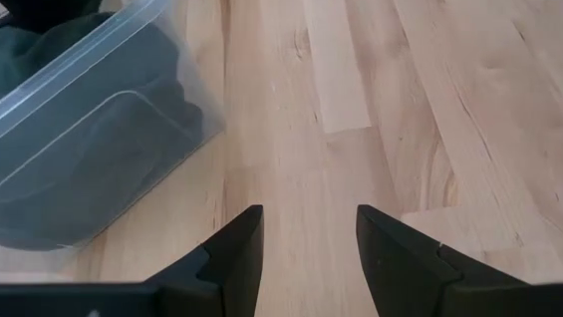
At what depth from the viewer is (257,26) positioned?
360 millimetres

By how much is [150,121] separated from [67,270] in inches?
6.28

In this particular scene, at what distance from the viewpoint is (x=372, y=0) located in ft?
1.13

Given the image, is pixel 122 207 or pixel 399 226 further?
pixel 122 207

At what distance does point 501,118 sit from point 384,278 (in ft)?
0.78

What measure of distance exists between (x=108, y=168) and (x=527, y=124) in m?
0.32

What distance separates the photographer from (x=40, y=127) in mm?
178

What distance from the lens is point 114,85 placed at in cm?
19.1

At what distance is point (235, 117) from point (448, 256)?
26.3 centimetres

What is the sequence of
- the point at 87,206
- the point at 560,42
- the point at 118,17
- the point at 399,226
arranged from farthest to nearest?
the point at 560,42
the point at 87,206
the point at 118,17
the point at 399,226

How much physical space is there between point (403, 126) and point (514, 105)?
89 millimetres

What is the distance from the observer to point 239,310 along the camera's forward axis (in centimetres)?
7.1

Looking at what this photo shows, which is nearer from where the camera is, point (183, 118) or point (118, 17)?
point (118, 17)

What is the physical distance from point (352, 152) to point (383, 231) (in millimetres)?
193

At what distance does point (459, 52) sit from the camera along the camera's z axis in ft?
0.96

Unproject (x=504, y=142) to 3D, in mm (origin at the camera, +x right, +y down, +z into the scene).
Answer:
(173, -13, 248)

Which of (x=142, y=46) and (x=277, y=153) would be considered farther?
(x=277, y=153)

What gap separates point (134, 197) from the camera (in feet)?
0.93

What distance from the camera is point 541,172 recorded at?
0.23m

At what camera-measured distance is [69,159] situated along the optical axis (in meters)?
0.21

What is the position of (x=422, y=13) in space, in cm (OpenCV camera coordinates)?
(14.1, -14.4, 32.2)

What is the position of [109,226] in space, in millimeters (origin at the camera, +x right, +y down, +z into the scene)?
(-154, 61, 286)

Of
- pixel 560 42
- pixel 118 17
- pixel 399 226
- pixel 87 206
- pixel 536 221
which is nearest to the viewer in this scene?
pixel 399 226
